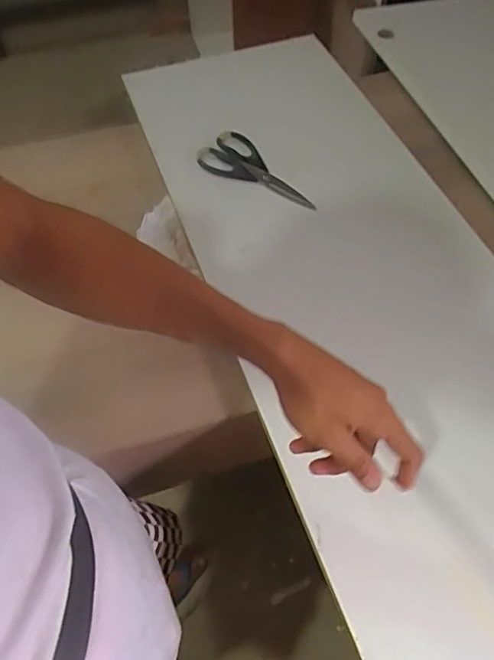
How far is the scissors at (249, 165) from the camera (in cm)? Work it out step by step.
Edges: (198, 164), (316, 207)
Real size across the view ~ 19.5 cm
Size in the image = sqrt((316 - 198)**2 + (207 - 164)**2) = 126 px
Focal length ~ 520 px
Depth = focal length * real size / size in the image = 520 * 19.5 / 126 = 80.5 cm
